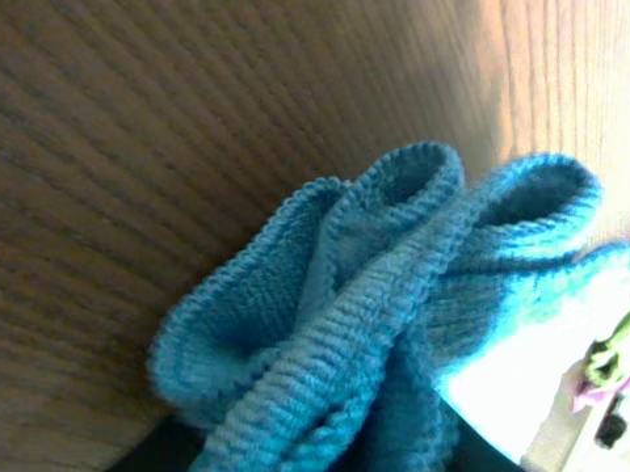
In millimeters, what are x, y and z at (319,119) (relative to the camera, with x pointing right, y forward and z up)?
(1, 92, 25)

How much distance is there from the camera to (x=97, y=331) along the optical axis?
7.2 centimetres

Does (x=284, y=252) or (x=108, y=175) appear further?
(x=284, y=252)

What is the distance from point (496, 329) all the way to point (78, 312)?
0.072 m

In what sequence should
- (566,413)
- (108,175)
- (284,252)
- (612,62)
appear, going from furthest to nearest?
(566,413), (612,62), (284,252), (108,175)

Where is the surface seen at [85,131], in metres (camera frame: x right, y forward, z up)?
(-0.033, 0.061, 0.015)

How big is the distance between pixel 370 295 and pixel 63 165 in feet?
0.165

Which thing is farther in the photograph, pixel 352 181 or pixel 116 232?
pixel 352 181

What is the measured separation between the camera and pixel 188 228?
78 millimetres

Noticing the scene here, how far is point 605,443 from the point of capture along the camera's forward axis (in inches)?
43.04

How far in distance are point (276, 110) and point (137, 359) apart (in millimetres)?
55

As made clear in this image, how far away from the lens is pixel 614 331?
1.706ft

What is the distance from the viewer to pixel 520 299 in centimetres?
7.7

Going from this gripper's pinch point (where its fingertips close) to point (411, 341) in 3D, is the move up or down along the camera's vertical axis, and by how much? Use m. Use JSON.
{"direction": "up", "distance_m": 0.017}

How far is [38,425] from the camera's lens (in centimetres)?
7.0

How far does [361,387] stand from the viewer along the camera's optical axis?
0.215ft

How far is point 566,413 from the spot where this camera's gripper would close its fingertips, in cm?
67.7

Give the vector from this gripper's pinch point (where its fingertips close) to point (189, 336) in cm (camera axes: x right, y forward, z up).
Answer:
(-2.1, -1.5, 1.5)

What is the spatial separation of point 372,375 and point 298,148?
0.049m

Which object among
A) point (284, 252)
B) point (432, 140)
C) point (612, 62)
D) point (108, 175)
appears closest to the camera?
point (108, 175)

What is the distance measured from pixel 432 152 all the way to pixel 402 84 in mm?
28

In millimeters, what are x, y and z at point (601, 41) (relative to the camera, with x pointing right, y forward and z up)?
(131, 197, 90)

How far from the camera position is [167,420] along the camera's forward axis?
0.225ft

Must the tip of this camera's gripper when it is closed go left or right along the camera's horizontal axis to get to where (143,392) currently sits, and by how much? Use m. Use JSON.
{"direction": "left", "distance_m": 0.031}

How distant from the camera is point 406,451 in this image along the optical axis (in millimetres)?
61

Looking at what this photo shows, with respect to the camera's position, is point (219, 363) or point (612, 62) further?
point (612, 62)
